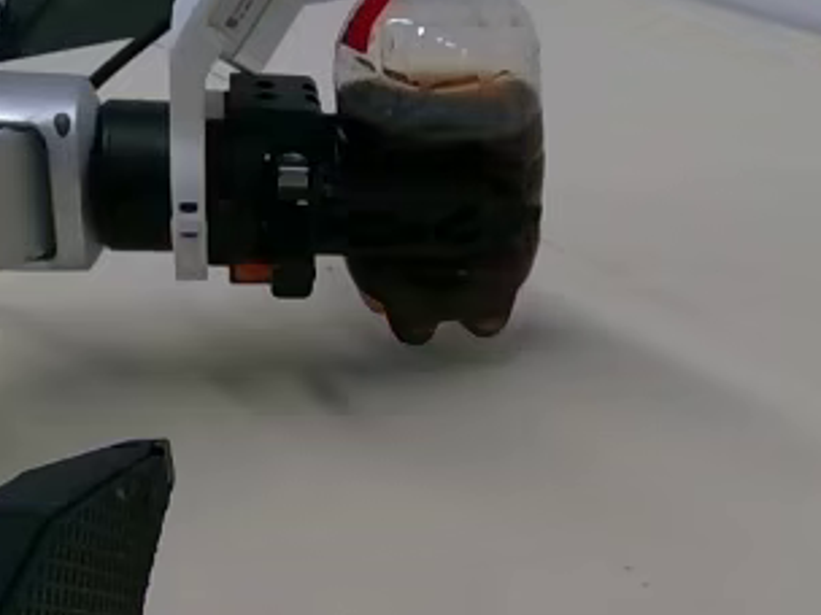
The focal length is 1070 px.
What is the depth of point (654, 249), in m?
0.452
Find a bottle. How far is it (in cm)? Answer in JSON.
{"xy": [438, 87], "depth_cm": 32.0}
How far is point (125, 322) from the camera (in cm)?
39.1
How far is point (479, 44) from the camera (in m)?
0.321
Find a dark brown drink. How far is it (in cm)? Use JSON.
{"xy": [444, 155], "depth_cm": 32.8}
